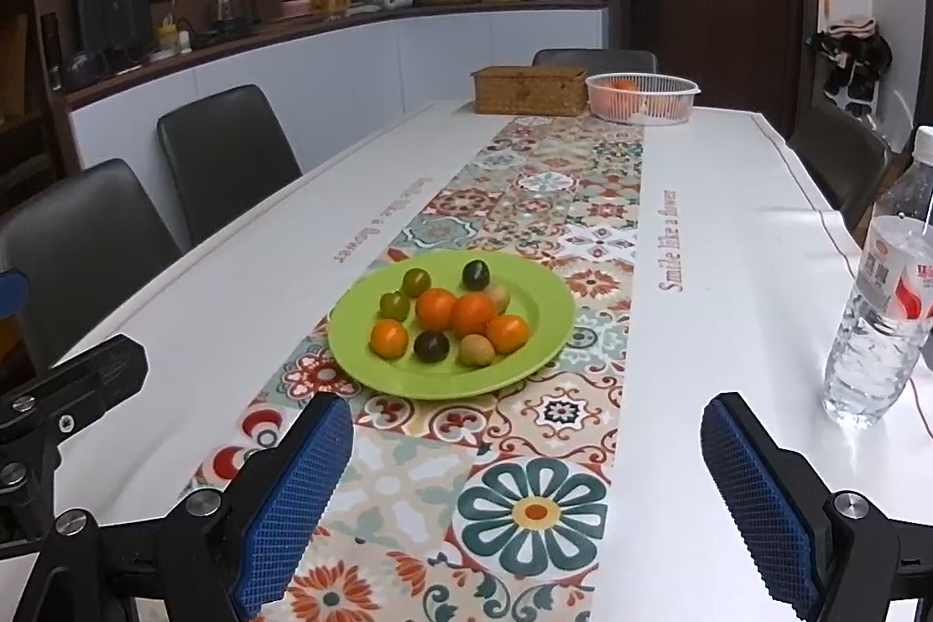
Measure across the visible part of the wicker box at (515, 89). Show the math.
Real span ~ 25.8 cm
Edges: (474, 89), (585, 91)
Apparent span = sqrt((585 - 474)**2 + (91 - 89)**2) = 111 px
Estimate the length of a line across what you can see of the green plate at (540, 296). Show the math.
Real span ~ 21.4 cm
Edges: (329, 325), (572, 325)
Apparent span = 572 - 329 = 243 px
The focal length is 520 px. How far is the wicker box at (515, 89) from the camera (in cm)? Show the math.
Distance = focal length * real span / apparent span = 520 * 25.8 / 111 = 120.9 cm
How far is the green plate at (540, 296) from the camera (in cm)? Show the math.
Distance = focal length * real span / apparent span = 520 * 21.4 / 243 = 45.8 cm
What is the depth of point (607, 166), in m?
0.836
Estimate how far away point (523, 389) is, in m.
0.390
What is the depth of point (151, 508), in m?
0.265
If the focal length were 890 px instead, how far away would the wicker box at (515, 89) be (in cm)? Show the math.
Distance = focal length * real span / apparent span = 890 * 25.8 / 111 = 206.9 cm
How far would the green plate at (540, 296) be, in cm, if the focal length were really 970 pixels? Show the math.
Distance = focal length * real span / apparent span = 970 * 21.4 / 243 = 85.4 cm
